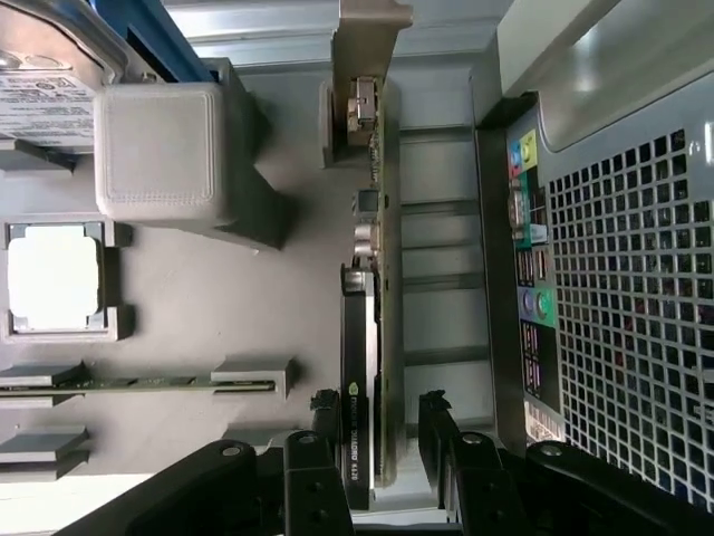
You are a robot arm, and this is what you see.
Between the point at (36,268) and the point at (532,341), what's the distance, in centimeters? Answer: 24.3 centimeters
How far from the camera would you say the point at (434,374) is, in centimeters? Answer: 23.8 centimeters
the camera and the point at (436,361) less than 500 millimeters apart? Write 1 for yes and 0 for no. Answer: 1
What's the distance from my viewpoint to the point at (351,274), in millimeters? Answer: 156 millimeters
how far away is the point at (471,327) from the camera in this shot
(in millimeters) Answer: 238 millimeters
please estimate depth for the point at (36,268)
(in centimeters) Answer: 21.3 centimeters
